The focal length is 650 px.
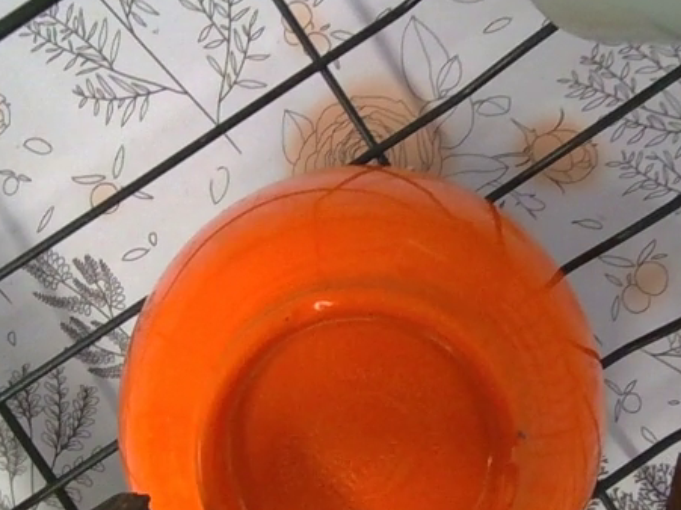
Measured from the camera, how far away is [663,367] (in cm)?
17.8

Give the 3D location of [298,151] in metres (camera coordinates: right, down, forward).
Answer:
(-0.012, -0.030, 0.194)

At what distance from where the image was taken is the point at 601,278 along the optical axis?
18.2 centimetres

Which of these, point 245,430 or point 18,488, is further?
point 18,488

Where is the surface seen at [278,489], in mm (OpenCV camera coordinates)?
(-10, 40, 110)

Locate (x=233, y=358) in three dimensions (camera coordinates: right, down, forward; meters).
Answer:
(-0.018, 0.017, 0.110)

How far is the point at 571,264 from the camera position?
184 millimetres

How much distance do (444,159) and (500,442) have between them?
0.336 ft

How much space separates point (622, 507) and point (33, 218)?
0.19 metres

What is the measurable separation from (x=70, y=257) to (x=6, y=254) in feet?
0.06

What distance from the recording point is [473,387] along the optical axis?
108 millimetres

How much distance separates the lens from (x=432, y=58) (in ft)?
0.63

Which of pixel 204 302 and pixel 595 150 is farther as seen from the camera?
pixel 595 150

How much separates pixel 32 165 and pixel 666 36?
0.570 ft

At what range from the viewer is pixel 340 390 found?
0.11 meters

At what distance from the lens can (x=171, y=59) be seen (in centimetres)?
20.0

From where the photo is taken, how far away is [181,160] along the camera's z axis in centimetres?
19.7

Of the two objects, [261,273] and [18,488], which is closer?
[261,273]

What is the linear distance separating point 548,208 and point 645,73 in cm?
5.0

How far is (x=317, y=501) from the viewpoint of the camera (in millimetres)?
109

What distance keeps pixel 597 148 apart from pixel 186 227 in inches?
4.82
